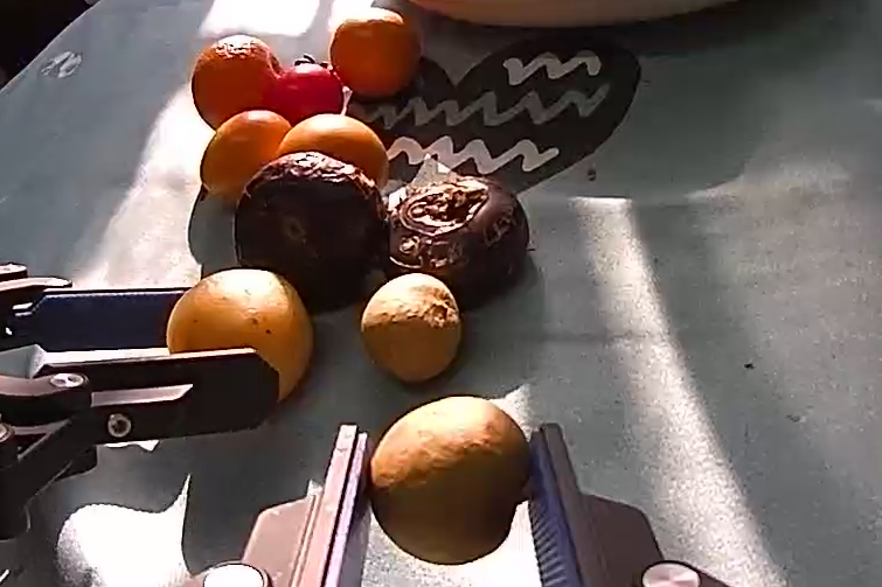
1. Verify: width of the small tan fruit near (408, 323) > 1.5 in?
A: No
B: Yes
A
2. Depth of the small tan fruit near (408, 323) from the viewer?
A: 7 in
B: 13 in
A
